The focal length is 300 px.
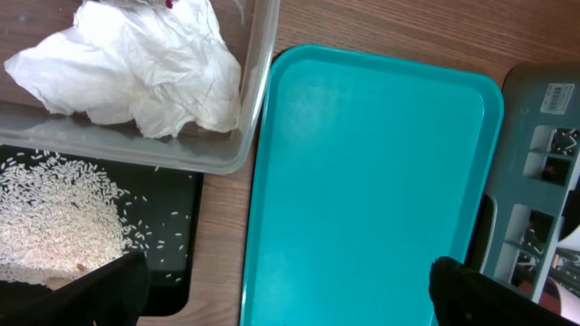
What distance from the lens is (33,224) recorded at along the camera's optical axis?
304 millimetres

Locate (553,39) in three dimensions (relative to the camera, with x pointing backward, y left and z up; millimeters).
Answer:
(-375, -338, 161)

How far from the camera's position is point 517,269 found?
1.167 ft

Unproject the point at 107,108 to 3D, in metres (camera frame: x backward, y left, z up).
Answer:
(-0.282, 0.177, 0.054)

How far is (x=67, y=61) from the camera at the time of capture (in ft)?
0.863

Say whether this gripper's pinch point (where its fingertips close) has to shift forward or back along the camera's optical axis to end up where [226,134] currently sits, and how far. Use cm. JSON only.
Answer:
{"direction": "forward", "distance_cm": 23.0}

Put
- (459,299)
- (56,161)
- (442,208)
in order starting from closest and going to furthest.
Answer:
(459,299), (56,161), (442,208)

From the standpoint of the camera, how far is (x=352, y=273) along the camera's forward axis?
15.47 inches

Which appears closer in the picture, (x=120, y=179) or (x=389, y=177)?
(x=120, y=179)

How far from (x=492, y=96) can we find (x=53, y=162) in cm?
50.8

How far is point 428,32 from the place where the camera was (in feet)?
1.127

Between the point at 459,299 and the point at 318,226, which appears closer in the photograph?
the point at 459,299

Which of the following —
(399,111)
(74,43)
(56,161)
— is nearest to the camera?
(74,43)

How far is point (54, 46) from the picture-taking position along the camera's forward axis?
0.257 meters

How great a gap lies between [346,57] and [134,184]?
10.57 inches

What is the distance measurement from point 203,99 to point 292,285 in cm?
25.5

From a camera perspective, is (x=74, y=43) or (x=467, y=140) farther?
(x=467, y=140)

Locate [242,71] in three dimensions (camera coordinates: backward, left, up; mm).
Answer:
(-314, 52, 99)

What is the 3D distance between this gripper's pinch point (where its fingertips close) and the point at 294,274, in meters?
0.303

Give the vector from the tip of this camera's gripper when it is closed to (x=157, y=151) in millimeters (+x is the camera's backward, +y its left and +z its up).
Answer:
(-144, 108, 44)

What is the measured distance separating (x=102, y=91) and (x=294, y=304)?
33.3cm

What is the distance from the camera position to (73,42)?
26.1 centimetres

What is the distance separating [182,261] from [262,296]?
0.363 feet

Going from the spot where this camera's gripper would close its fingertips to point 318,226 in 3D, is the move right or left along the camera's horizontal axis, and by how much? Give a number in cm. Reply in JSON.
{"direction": "right", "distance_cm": 3.5}

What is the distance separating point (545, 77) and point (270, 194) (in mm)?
339

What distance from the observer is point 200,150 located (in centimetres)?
27.0

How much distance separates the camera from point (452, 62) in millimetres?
357
